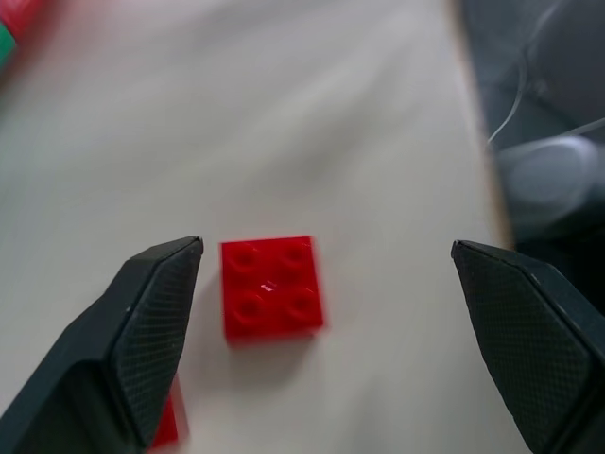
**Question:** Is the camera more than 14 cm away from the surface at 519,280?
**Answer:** No.

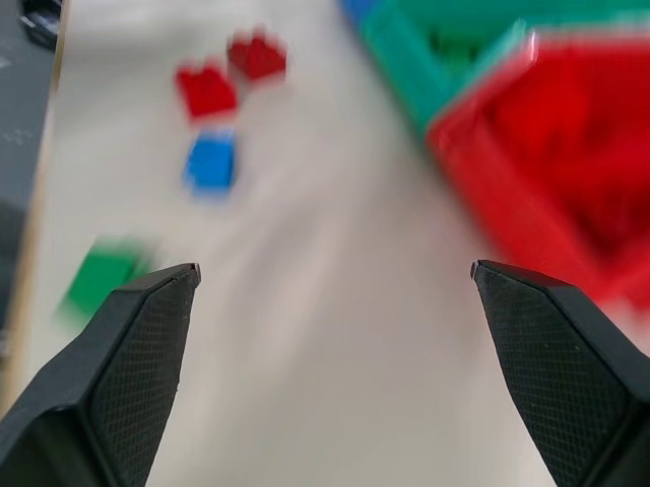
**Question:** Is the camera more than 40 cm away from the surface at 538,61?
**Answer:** No.

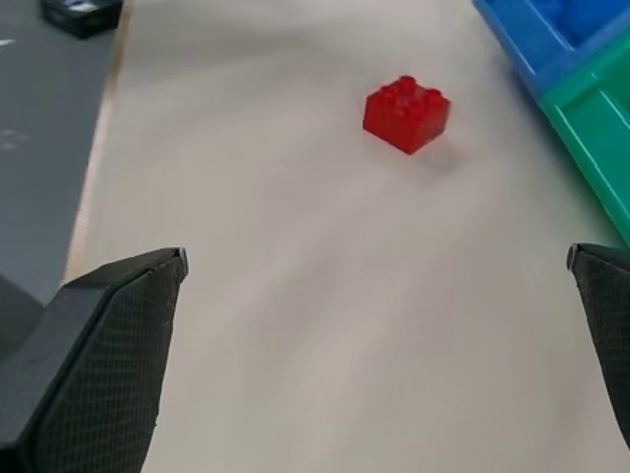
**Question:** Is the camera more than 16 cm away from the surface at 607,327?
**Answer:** No.

